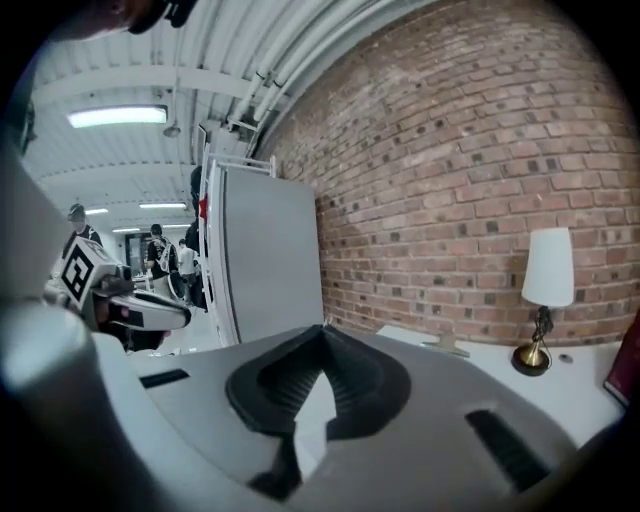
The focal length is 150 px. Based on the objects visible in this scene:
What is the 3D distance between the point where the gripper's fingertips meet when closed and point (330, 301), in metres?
0.870

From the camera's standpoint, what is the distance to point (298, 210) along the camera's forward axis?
79.5cm

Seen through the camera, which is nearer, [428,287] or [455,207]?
[455,207]

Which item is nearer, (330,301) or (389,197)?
(389,197)

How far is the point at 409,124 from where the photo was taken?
18.75 inches

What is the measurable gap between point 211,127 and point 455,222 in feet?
7.929

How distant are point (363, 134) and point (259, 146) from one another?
1.809 metres

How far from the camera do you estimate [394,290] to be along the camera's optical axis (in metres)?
0.617

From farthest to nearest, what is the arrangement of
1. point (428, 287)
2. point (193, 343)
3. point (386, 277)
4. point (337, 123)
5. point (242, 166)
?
1. point (193, 343)
2. point (242, 166)
3. point (337, 123)
4. point (386, 277)
5. point (428, 287)

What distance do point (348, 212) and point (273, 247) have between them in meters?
0.424

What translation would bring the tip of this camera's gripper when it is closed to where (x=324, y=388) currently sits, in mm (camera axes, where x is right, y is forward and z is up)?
(14, 227, -328)

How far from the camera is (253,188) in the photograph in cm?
62.6

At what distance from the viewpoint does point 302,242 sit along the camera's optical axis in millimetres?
804

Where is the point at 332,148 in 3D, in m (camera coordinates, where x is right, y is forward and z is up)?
(0.064, 0.819, 0.632)

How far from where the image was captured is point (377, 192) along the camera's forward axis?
645 millimetres

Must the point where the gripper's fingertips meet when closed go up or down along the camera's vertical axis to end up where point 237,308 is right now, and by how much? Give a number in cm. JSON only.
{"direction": "down", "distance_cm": 18.5}

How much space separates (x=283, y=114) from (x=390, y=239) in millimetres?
1737

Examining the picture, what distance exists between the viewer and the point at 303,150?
3.413ft

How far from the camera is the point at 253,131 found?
1436 mm

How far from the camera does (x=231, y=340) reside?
52.3 centimetres

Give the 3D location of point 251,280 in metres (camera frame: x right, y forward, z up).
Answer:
(-0.304, 0.609, -0.126)

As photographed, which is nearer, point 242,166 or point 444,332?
point 444,332

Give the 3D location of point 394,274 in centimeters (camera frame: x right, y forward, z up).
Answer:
(31.5, 61.4, -10.1)

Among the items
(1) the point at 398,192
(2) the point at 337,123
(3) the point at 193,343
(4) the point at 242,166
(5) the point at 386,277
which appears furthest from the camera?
(3) the point at 193,343

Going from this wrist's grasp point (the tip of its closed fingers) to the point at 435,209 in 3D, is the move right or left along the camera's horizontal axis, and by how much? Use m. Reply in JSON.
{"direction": "right", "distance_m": 0.425}

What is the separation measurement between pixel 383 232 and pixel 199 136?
2.424m

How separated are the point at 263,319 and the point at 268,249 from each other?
1.062ft
